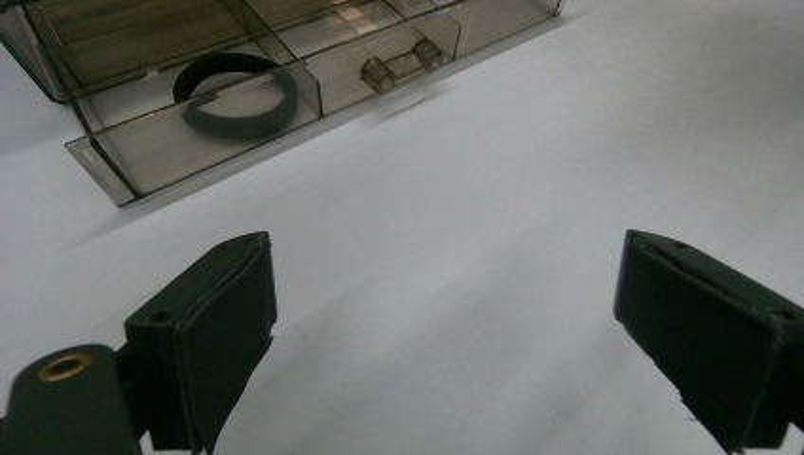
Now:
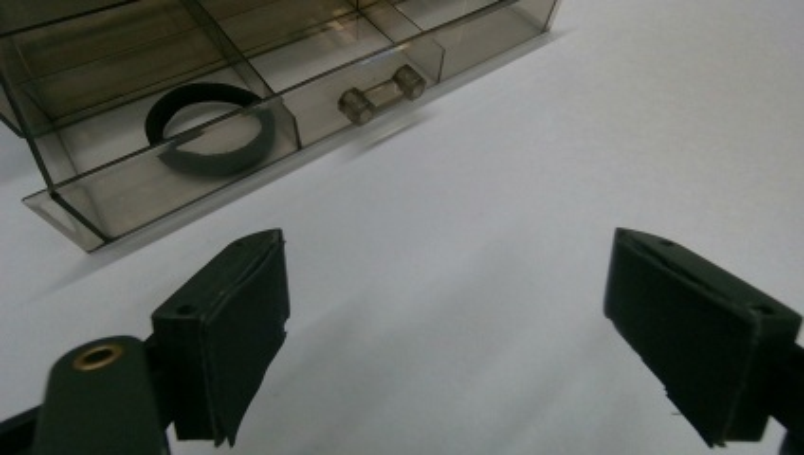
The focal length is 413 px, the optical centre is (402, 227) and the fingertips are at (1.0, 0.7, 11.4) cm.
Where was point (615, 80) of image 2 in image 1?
[624, 61]
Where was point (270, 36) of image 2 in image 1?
[292, 15]
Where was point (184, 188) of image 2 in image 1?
[211, 149]
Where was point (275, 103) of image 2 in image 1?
[299, 67]
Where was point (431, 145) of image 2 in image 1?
[448, 116]
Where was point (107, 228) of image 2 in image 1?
[137, 184]
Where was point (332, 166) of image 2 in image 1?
[352, 134]
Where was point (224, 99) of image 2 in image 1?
[247, 70]
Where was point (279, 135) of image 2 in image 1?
[301, 103]
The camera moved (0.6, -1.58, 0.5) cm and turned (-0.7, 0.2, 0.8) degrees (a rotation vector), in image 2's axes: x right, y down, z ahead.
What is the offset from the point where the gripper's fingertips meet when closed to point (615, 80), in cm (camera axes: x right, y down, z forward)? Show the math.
Match in image 1: (624, 61)
Lens distortion: small
Corrected for the turn = (624, 61) rotated by (0.7, -0.2, -0.8) degrees = (621, 52)
Parallax in y = 52 − 80 = -28 px
Pixels from centre = 52 − 227 = -175 px
Depth = (focal length × move down − pixels from centre × move ahead) ÷ parallax = (413 × (-1.58) − (-175) × 0.5) ÷ (-28) = (-652.54 − (-87.5)) ÷ (-28) = -565.04 ÷ (-28) = 20.2 cm
Right of the camera = (x − centre x) × depth ÷ focal length = (615 − 402) × 20.2 ÷ 413 = 10.4 cm
Down from the camera = (y − centre y) × depth ÷ focal length = (80 − 227) × 20.2 ÷ 413 = -7.2 cm
Offset = (right, down, depth) − fingertips = (10.4, -7.2, 20.2) − (1.0, 0.7, 11.4) = (9.4, -7.9, 8.8) cm
Between the fingers? no
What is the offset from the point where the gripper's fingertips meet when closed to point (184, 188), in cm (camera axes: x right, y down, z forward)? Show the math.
Match in image 1: (211, 149)
Lens distortion: small
Corrected for the turn = (211, 149) rotated by (0.7, -0.2, -0.8) degrees = (208, 146)
Parallax in y = 146 − 188 = -42 px
Pixels from centre = 146 − 227 = -81 px
Depth = (focal length × move down − pixels from centre × move ahead) ÷ parallax = (413 × (-1.58) − (-81) × 0.5) ÷ (-42) = (-652.54 − (-40.5)) ÷ (-42) = -612.04 ÷ (-42) = 14.6 cm
Right of the camera = (x − centre x) × depth ÷ focal length = (184 − 402) × 14.6 ÷ 413 = -7.7 cm
Down from the camera = (y − centre y) × depth ÷ focal length = (188 − 227) × 14.6 ÷ 413 = -1.4 cm
Offset = (right, down, depth) − fingertips = (-7.7, -1.4, 14.6) − (1.0, 0.7, 11.4) = (-8.7, -2.1, 3.2) cm
Between the fingers? no
